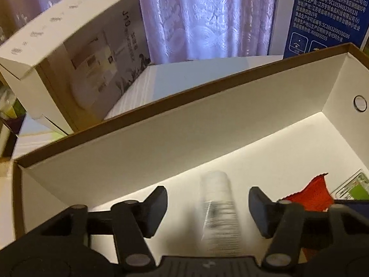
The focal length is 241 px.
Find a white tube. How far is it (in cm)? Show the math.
Position in the image: (218, 212)
Edges: (201, 213), (236, 213)
Apparent size = 236 - 201 = 35 px
Physical size: about 3.5 cm
Depth = focal length * physical size / apparent size = 241 * 3.5 / 35 = 24.1 cm
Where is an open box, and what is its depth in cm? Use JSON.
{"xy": [183, 135], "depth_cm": 20.4}
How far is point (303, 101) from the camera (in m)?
0.258
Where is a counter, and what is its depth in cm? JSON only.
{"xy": [202, 70], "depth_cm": 35.9}
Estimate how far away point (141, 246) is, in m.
0.067
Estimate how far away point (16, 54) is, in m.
0.192
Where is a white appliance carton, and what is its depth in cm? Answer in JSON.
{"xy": [80, 57], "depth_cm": 22.8}
